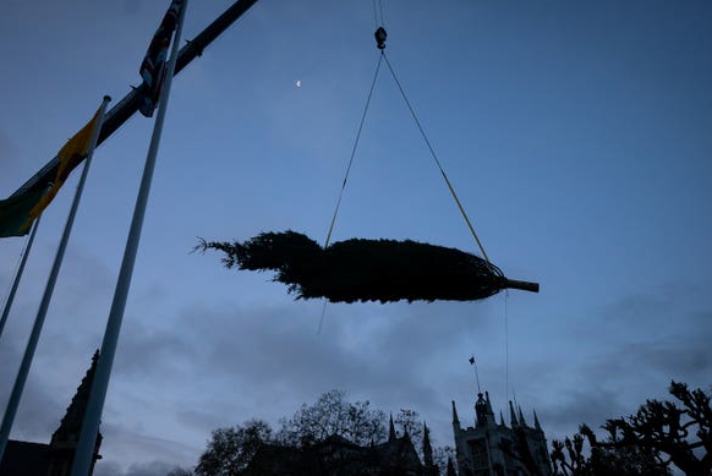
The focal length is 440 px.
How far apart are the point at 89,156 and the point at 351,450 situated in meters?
41.0

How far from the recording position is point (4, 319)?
15.8 metres

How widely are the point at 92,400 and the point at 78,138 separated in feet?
44.0

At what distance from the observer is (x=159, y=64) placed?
10819 mm

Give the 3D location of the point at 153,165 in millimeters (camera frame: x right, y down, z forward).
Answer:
(-3872, -1375, 8334)

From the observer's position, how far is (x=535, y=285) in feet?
23.8

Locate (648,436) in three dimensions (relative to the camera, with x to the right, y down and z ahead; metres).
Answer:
(7.57, 5.13, 11.31)

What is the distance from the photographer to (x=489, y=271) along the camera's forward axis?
24.0 feet

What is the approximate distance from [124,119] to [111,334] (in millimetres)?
15365

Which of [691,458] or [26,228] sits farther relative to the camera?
[26,228]

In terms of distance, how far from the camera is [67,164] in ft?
52.1

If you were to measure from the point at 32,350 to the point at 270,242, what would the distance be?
9.59 meters

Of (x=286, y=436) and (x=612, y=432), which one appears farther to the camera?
(x=286, y=436)

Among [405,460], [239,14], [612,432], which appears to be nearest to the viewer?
[612,432]

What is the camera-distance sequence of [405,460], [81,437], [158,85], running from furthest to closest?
[405,460]
[158,85]
[81,437]

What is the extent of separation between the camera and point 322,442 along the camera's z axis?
142ft

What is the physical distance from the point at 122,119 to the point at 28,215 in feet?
17.8

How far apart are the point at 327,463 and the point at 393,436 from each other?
30460 millimetres

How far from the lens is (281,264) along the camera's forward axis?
8339 millimetres

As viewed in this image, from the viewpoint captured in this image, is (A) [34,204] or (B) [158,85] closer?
(B) [158,85]

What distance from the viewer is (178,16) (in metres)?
11.1

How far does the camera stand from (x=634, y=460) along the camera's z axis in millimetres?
34038

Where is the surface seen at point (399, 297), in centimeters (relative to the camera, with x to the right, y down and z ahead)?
(76, 105, 759)
